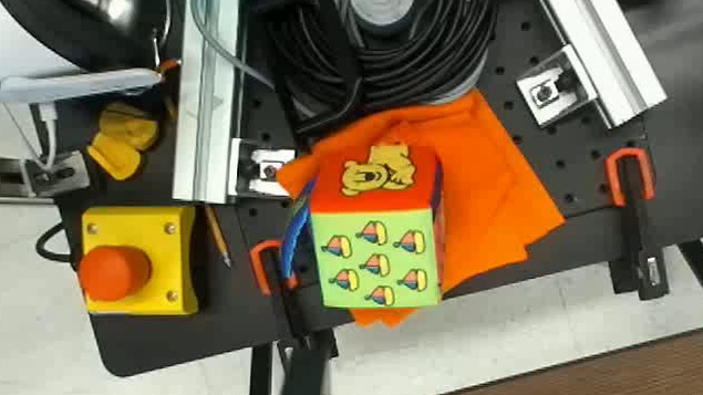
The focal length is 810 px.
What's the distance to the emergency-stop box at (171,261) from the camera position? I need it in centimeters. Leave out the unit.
58
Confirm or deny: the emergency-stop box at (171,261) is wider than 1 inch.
yes
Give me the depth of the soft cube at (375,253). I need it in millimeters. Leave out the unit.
509
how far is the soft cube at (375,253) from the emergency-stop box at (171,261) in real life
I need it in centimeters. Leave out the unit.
16
